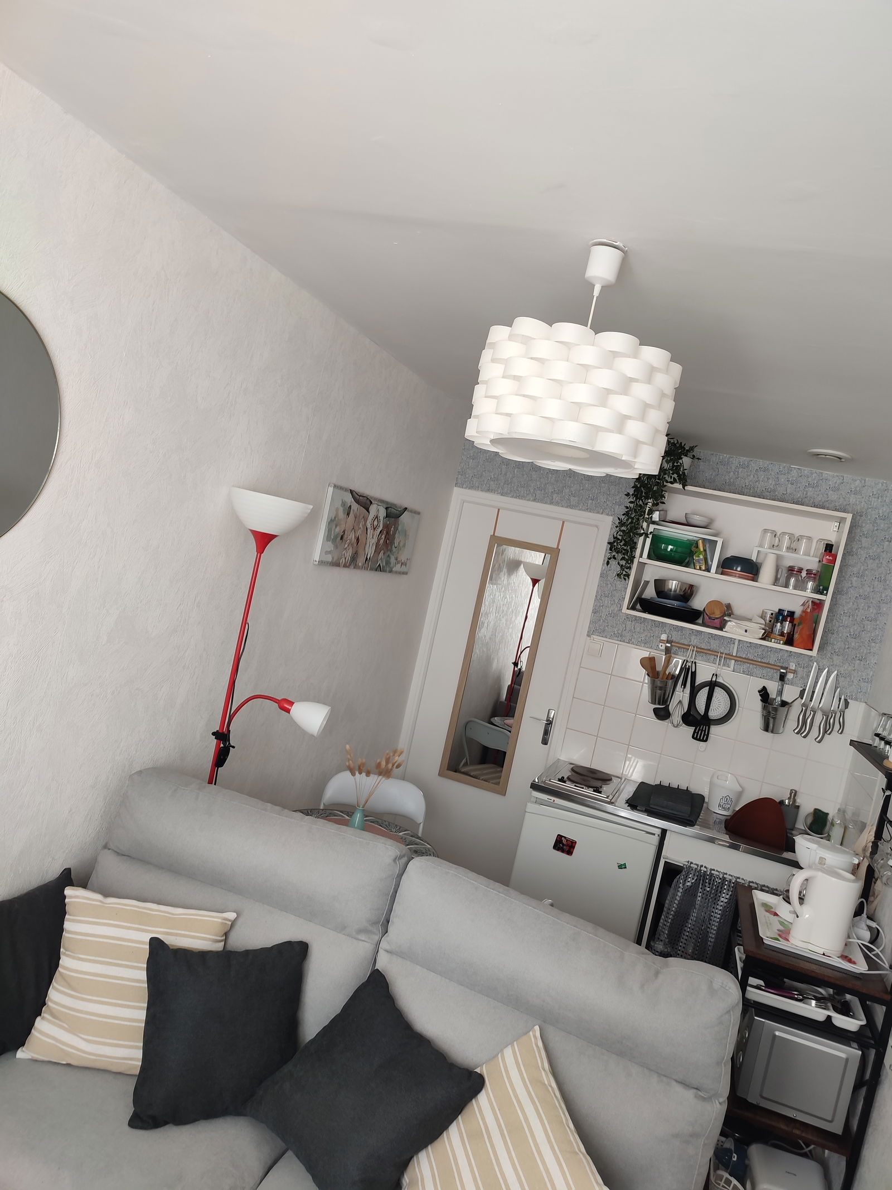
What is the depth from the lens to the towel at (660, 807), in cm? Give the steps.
Edges: (632, 793), (701, 812)
Physical size parallel to the image plane: about 29.1 cm
Size in the image = sqrt((701 - 632)^2 + (812 - 793)^2) = 72 px
Focal length: about 860 px
Distance = focal length * physical size / size in the image = 860 * 29.1 / 72 = 347.6 cm
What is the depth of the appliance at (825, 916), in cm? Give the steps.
Edges: (833, 868), (809, 948)
Physical size parallel to the image plane: about 25.0 cm
Size in the image = sqrt((833 - 809)^2 + (948 - 868)^2) = 84 px
Distance = focal length * physical size / size in the image = 860 * 25.0 / 84 = 256.0 cm
